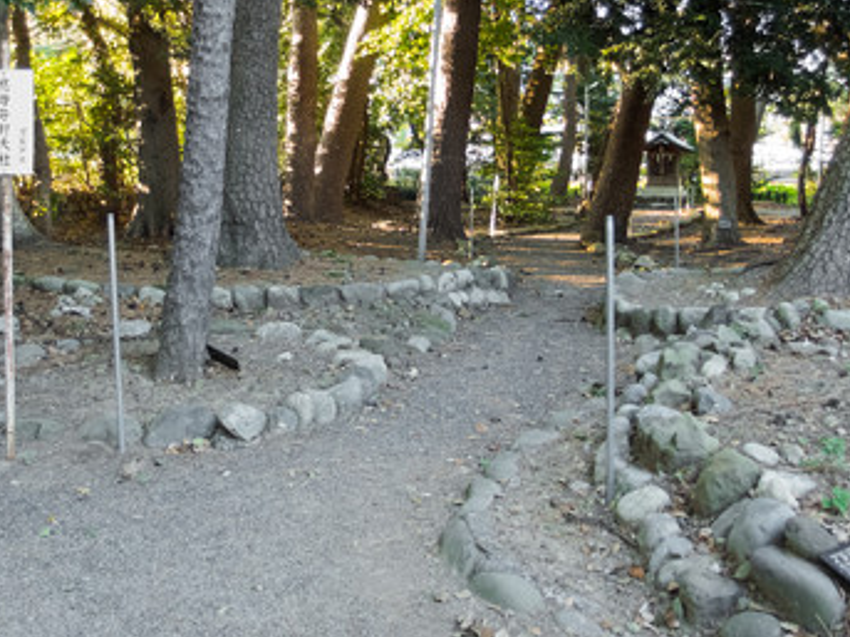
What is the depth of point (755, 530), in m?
3.63
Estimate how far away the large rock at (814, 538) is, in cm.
346.5
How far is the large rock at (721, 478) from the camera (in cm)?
402.7
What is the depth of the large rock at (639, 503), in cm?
417.4
